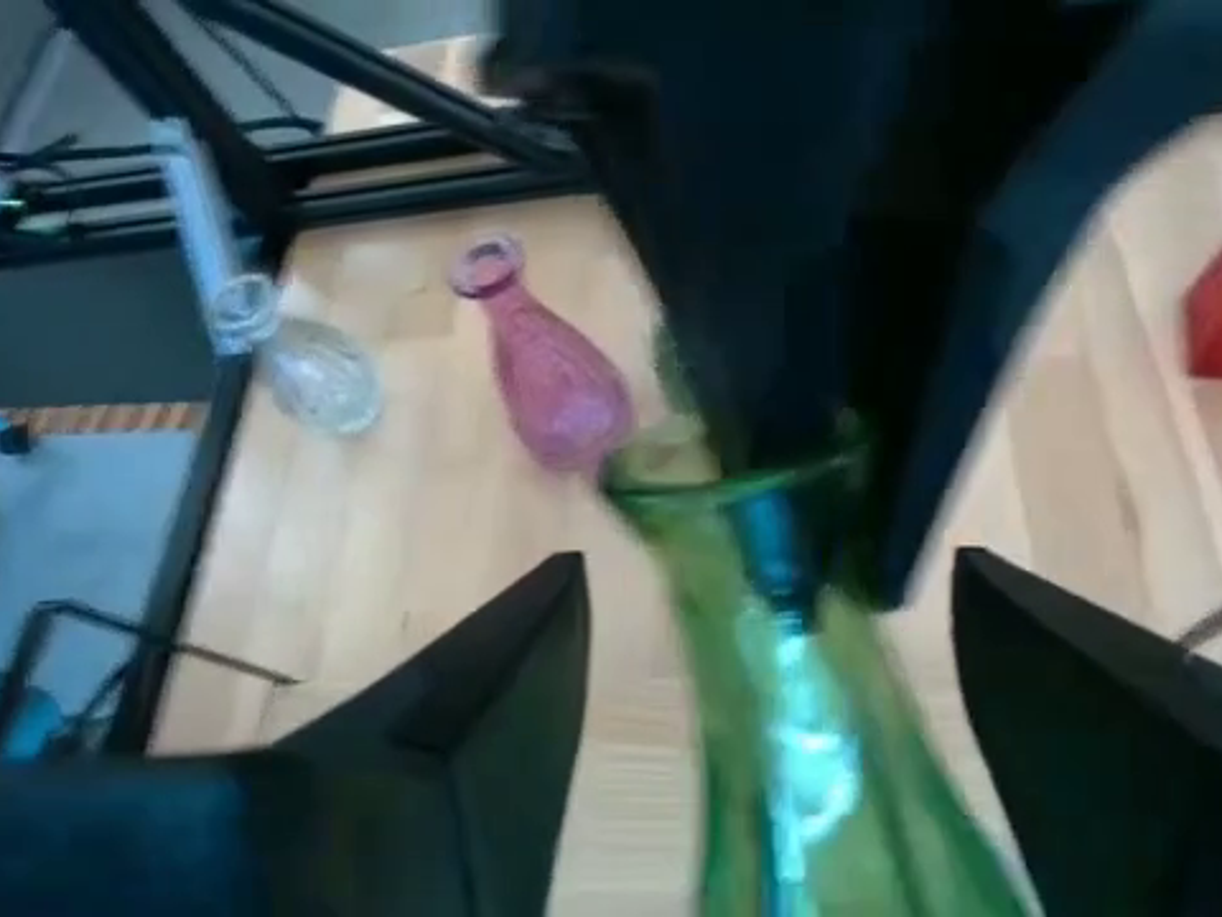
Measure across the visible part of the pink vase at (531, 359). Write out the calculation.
Actual span ≈ 4.9 cm
Endpoints: (500, 384), (574, 326)
Span in pixels = √((574 - 500)² + (384 - 326)²) = 94 px
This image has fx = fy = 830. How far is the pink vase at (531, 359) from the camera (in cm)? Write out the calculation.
Depth = focal length × actual span / span in pixels = 830 × 4.9 / 94 = 43.3 cm
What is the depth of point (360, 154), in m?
0.600
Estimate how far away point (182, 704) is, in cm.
45.3
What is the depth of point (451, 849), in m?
0.061
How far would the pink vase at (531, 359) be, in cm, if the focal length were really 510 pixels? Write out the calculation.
Depth = focal length × actual span / span in pixels = 510 × 4.9 / 94 = 26.6 cm
